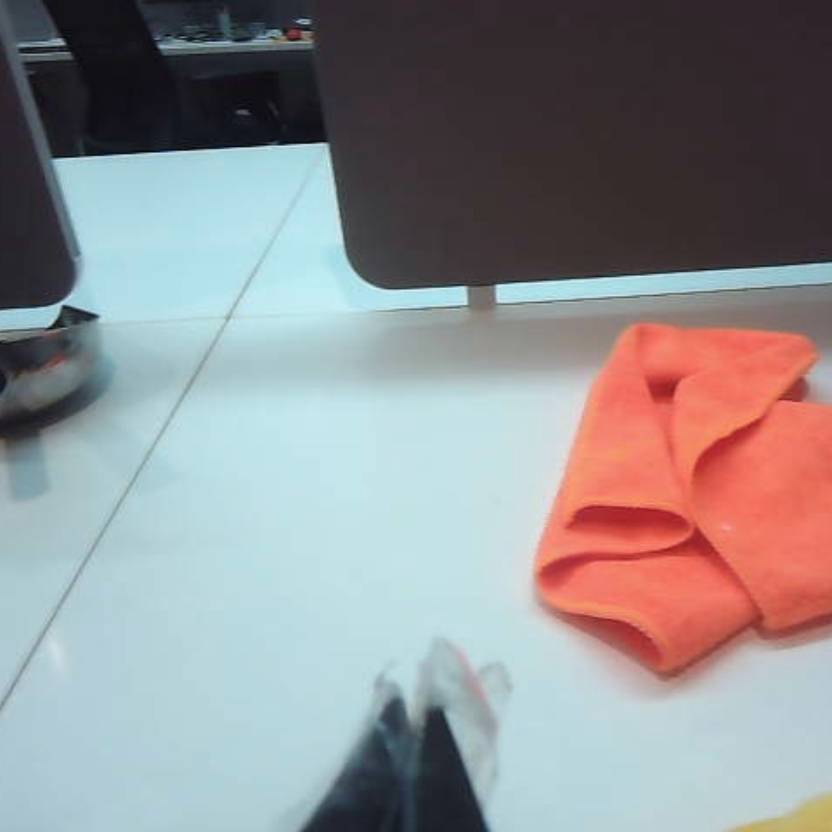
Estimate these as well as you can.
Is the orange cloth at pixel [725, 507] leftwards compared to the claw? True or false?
False.

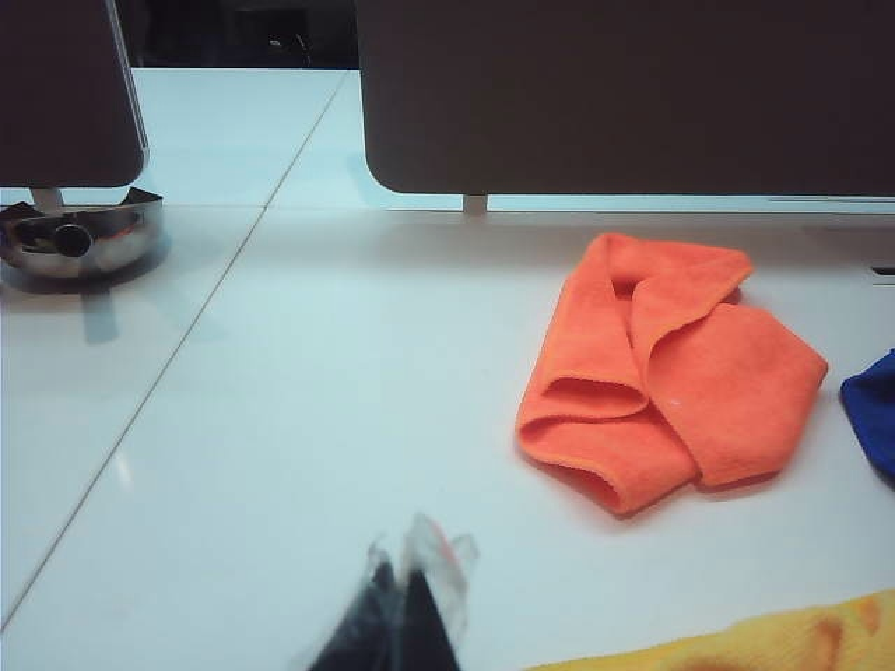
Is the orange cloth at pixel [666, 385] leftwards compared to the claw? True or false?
False.

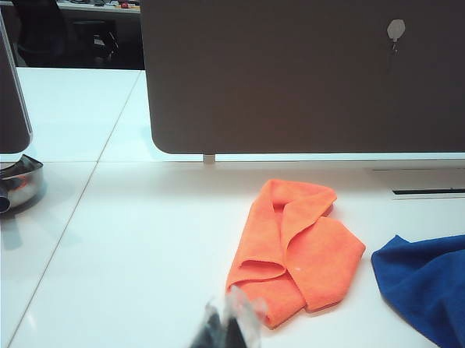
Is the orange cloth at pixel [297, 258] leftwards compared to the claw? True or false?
False.

